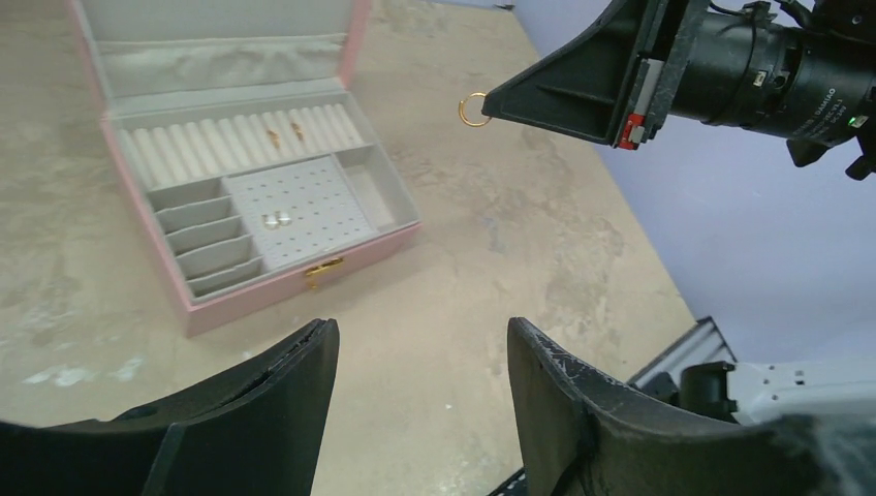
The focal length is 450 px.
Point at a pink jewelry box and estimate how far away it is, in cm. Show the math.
Position in the image: (262, 186)
Edges: (118, 171), (357, 104)
Span in the image = √((357 − 118)² + (171 − 104)²) = 248 px
Physical span ≈ 23.0 cm
Distance = focal length × physical span / span in the image = 450 × 23.0 / 248 = 41.7 cm
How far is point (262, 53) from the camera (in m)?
0.398
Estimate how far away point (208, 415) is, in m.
0.069
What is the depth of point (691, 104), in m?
0.251
